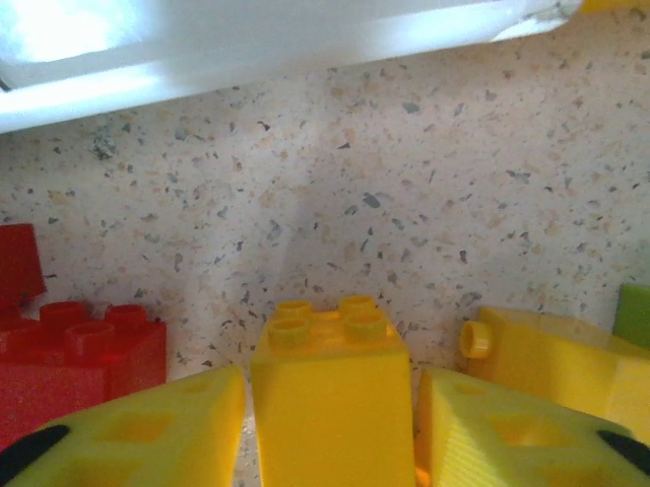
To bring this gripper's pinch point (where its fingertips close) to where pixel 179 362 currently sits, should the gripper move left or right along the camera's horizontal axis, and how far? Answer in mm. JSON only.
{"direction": "left", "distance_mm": 42}

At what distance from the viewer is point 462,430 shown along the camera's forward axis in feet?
0.217

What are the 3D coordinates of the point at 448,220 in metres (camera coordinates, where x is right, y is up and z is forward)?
(0.033, 0.006, 0.107)

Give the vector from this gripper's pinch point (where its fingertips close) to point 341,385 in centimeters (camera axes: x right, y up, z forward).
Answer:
(0.2, 0.6, -1.5)

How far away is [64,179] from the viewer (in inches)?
4.07

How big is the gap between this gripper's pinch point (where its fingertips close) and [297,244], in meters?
0.038

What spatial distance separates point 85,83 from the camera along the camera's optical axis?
0.228 ft

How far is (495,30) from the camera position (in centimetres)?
7.4

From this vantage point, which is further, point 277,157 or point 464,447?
point 277,157

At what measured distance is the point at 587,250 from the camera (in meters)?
0.109

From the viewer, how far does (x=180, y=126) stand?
10.3cm

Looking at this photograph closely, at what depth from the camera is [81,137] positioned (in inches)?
4.03

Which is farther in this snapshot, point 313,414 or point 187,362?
point 187,362

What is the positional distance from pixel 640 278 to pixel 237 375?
4.41 inches

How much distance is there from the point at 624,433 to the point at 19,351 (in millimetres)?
111

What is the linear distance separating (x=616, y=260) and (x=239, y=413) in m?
0.109

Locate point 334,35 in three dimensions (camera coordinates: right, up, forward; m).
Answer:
(0.002, 0.037, 0.070)

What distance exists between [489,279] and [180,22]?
0.094 metres

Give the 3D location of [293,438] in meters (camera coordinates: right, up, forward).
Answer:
(-0.006, -0.040, 0.079)

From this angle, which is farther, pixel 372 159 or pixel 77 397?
pixel 372 159

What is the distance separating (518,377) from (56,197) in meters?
0.125

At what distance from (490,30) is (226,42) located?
0.049 m

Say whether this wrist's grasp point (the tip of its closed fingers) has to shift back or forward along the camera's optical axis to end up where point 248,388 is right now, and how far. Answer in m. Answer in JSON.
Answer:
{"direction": "forward", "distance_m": 0.017}

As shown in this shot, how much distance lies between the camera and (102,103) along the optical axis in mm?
74

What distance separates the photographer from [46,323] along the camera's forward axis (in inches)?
3.53
